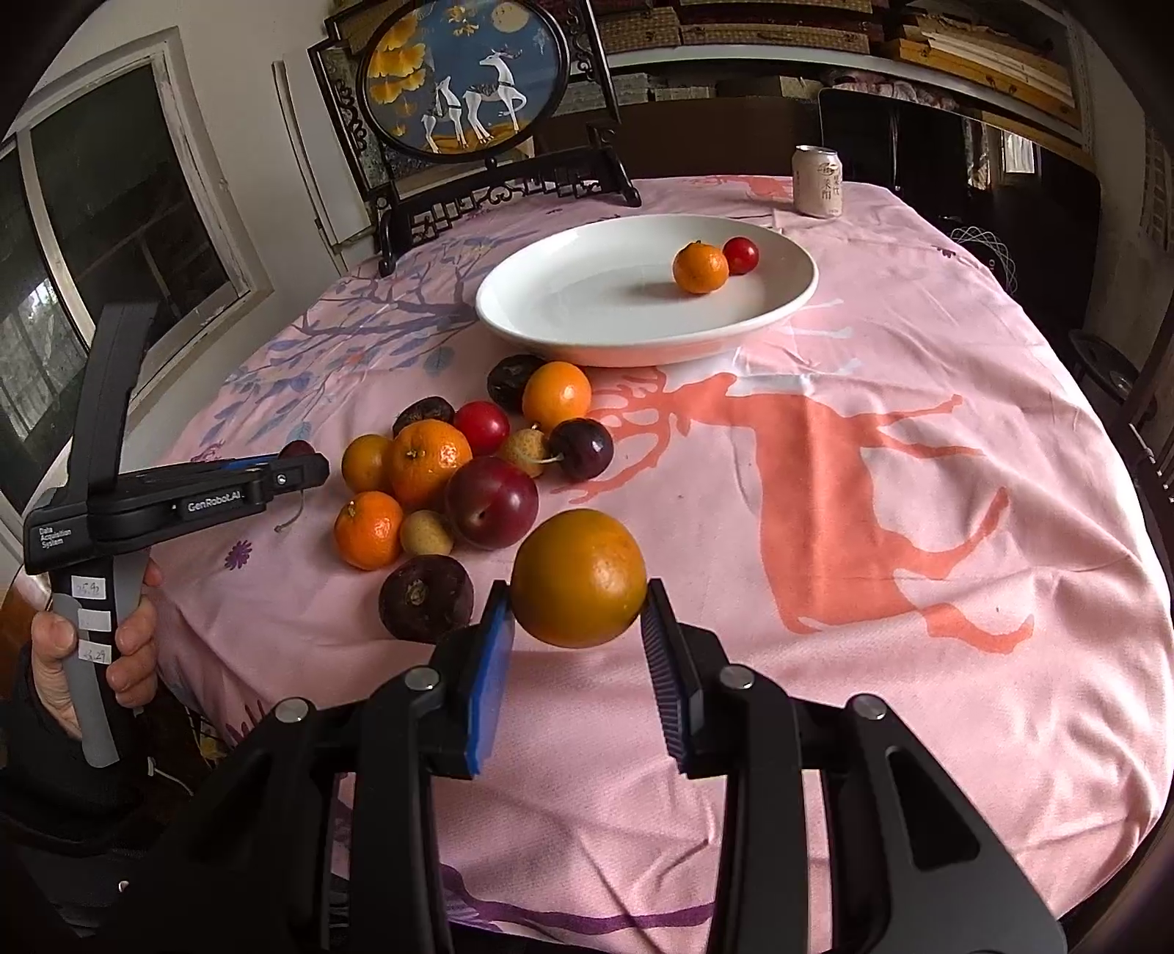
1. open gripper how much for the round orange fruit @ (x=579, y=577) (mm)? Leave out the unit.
34
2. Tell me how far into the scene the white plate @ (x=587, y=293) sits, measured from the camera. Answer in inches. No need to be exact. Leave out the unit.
13
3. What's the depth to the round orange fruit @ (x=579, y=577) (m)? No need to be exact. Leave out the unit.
0.11
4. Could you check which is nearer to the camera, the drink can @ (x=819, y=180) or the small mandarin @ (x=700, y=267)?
small mandarin
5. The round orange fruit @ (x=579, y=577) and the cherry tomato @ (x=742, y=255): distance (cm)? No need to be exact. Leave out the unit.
31
